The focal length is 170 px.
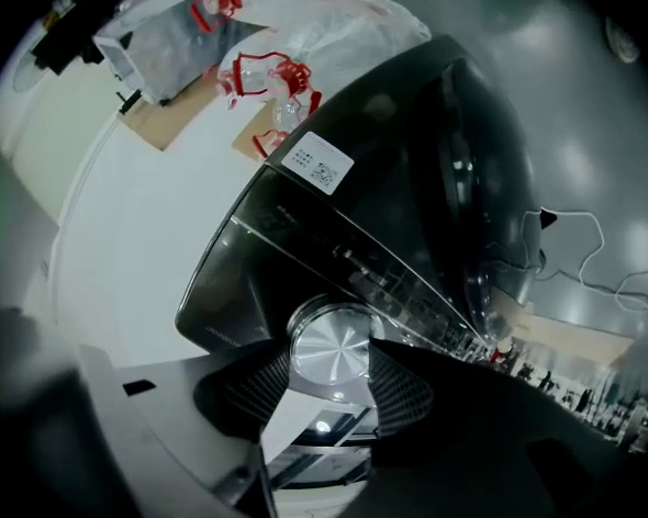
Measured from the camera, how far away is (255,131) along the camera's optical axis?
2.385ft

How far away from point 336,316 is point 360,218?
0.065 m

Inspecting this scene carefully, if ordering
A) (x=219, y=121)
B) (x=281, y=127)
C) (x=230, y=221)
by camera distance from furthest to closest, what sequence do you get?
(x=219, y=121) > (x=281, y=127) > (x=230, y=221)

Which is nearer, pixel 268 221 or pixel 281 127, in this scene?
pixel 268 221

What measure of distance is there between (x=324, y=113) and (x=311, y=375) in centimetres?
17.9

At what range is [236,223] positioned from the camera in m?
0.094

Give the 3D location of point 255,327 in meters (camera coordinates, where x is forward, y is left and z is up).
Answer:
(0.101, 0.045, -0.045)

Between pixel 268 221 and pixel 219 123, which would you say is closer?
pixel 268 221

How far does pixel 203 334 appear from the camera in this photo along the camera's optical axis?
104mm

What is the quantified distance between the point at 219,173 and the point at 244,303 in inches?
35.38

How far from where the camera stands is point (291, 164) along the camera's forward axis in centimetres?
9.4

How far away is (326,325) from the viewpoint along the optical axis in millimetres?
94

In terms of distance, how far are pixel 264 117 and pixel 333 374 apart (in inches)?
44.09

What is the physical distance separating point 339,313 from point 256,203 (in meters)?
0.083

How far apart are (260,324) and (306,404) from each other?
1.323 metres

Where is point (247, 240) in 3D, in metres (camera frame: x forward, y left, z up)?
(0.097, 0.047, 0.011)

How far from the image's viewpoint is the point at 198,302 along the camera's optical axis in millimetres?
94

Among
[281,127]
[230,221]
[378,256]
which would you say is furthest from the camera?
[281,127]

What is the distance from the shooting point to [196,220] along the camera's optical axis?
2.294ft

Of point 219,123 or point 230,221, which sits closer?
point 230,221

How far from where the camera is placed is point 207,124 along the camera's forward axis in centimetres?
65.2

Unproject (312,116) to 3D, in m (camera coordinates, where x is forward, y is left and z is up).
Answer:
(0.095, 0.009, 0.099)

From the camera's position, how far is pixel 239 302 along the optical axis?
0.106 m
